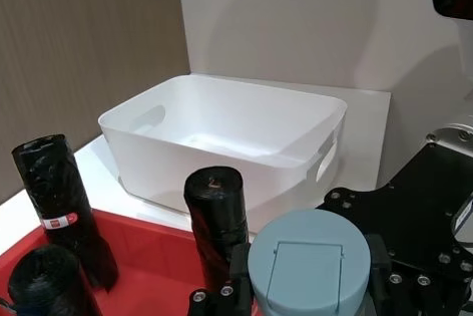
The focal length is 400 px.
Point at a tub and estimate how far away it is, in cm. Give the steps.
Position in the image: (307, 267)
Edges: (250, 273), (369, 273)
Apparent span = 369 - 250 = 119 px
True span: about 4.8 cm
Depth = focal length * true span / apparent span = 400 * 4.8 / 119 = 16.1 cm
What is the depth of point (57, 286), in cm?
22.8
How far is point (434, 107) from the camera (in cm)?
87.6
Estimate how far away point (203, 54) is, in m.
0.96
